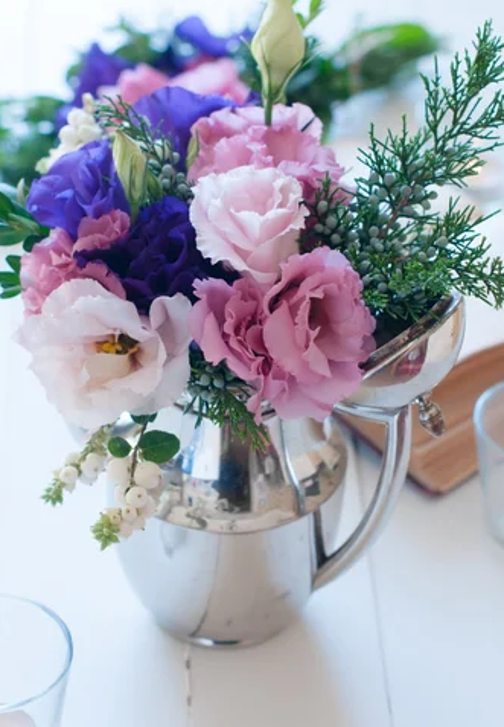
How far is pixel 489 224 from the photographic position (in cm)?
105

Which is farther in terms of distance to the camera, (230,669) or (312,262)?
(230,669)

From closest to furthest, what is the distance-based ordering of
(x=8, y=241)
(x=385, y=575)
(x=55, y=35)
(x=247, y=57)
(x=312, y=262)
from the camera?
(x=312, y=262) → (x=8, y=241) → (x=385, y=575) → (x=247, y=57) → (x=55, y=35)

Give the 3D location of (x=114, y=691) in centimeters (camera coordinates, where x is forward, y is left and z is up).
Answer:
(75, 9, -22)

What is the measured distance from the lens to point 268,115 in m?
0.67

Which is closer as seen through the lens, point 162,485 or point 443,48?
point 162,485

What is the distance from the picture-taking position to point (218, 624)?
0.76 m

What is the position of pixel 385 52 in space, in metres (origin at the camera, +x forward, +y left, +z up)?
(1.33, -0.15, 0.36)

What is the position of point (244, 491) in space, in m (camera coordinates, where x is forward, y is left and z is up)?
(0.69, 0.00, -0.08)

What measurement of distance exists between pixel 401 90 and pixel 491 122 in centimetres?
78

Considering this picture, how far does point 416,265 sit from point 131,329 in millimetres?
147

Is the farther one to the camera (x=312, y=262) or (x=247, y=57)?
(x=247, y=57)

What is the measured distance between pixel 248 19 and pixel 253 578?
82cm

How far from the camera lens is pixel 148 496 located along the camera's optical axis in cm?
60

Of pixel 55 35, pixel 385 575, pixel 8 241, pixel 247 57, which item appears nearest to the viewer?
pixel 8 241

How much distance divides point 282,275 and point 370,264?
58 mm

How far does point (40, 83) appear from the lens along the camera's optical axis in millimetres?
1350

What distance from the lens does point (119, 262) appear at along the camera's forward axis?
2.00 feet

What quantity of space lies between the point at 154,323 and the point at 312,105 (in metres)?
0.74

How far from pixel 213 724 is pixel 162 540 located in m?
0.13

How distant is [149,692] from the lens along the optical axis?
753 mm

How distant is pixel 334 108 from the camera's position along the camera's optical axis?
130cm

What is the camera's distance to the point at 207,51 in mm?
1154
